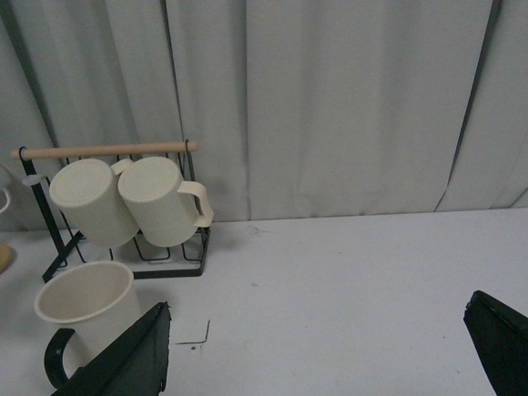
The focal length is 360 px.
Operator: How far apart are the fingertips and the cup at column 156, row 193, in cm?
Robot: 35.8 cm.
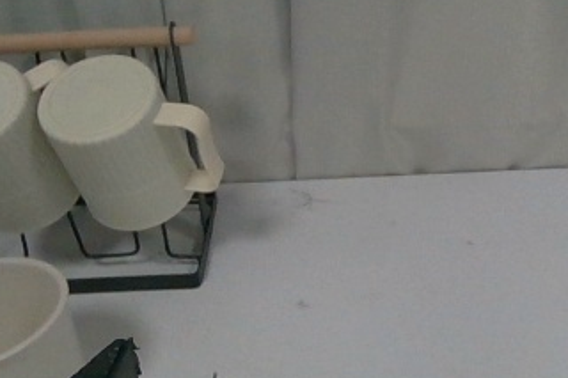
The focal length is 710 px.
Operator: How far apart are the fingertips and the cup at column 118, row 139, in cm?
Robot: 35.4 cm.
